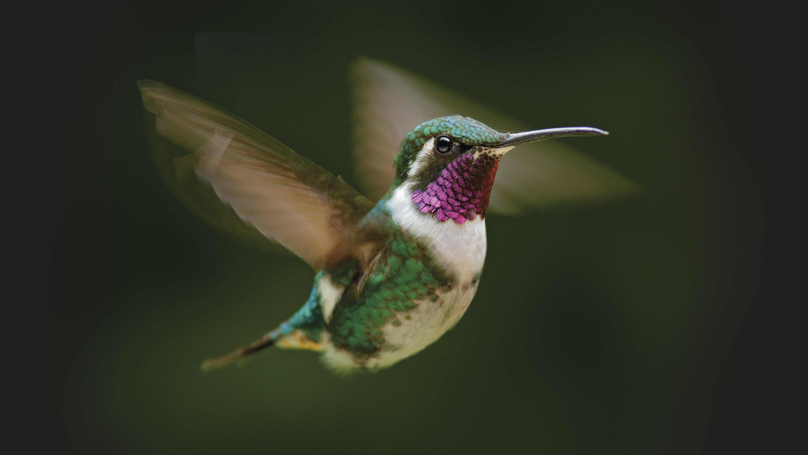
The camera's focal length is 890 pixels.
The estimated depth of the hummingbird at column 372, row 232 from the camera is 14 centimetres.
